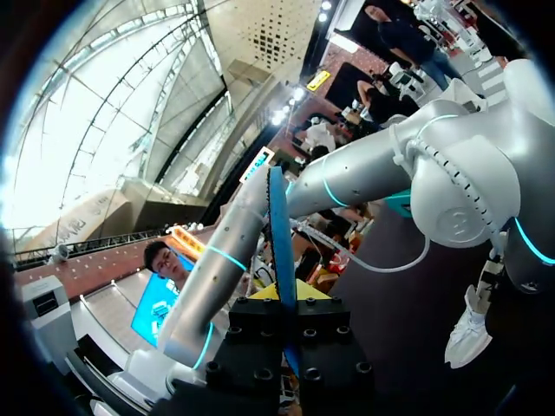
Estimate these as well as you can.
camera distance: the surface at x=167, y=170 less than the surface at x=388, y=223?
No.
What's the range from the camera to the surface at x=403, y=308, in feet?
1.4 feet.
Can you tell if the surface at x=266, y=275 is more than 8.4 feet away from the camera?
Yes.
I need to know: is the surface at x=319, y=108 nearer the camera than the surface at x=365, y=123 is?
No.
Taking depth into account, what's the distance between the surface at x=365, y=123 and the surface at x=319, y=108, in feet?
7.5 feet.
